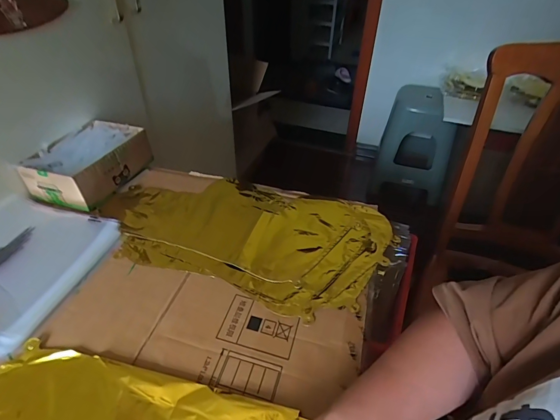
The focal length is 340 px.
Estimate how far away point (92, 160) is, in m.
0.60
